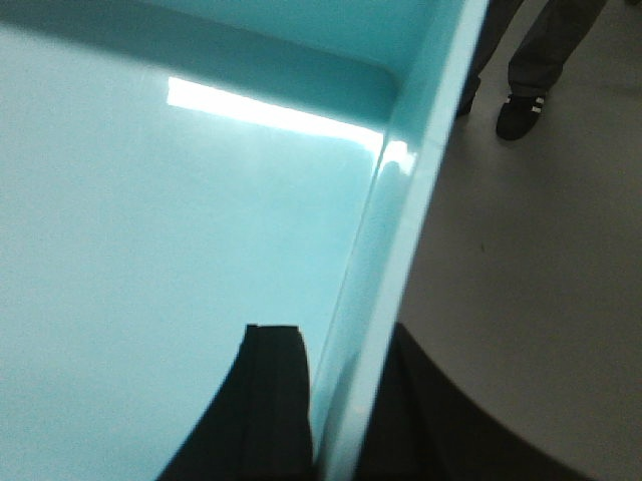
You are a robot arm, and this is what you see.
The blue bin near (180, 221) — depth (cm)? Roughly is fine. Around 20 cm
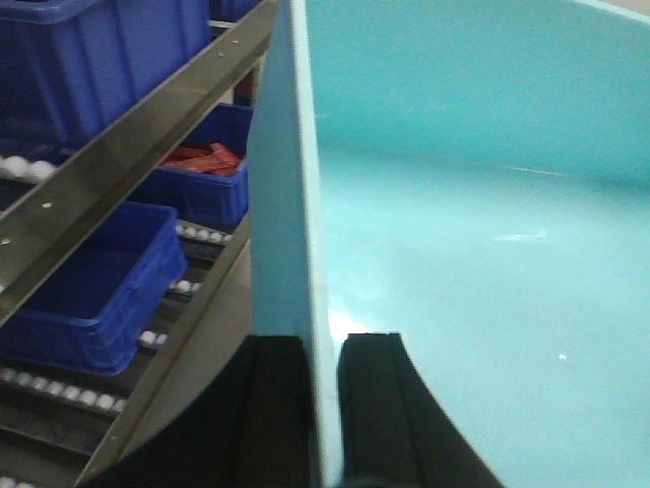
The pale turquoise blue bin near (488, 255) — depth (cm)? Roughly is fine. Around 25 cm
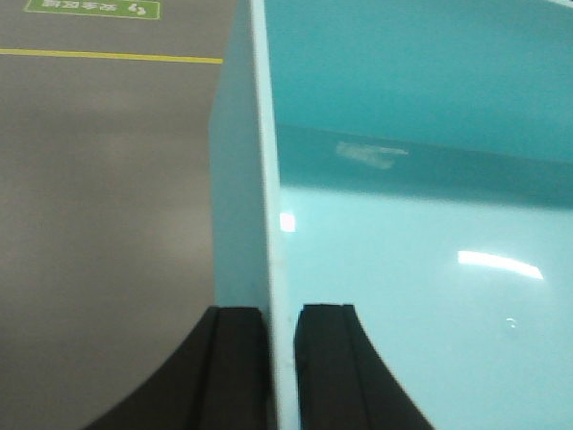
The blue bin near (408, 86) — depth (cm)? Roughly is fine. Around 21 cm
